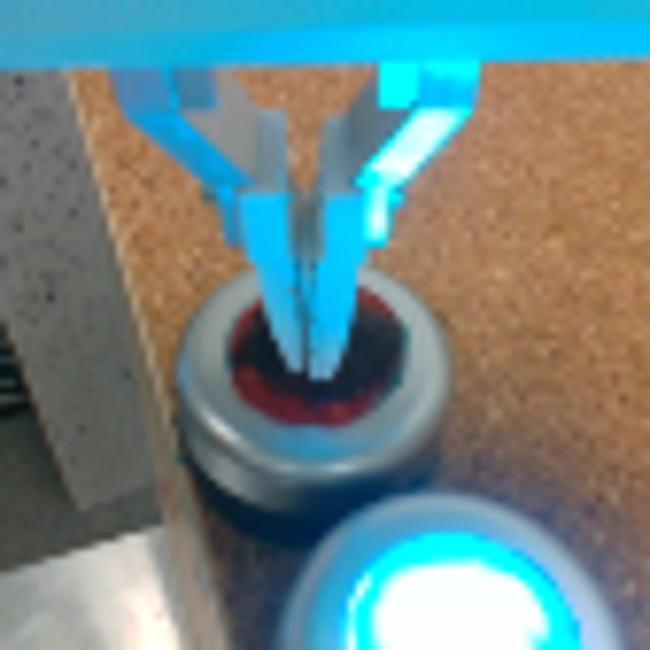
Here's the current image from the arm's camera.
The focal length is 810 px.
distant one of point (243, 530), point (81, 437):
Point (81, 437).
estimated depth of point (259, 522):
19.1 cm.
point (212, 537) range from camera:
20.0 cm.
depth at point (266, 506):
18.4 cm.
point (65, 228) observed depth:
106.4 cm.
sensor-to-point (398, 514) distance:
16.5 cm.
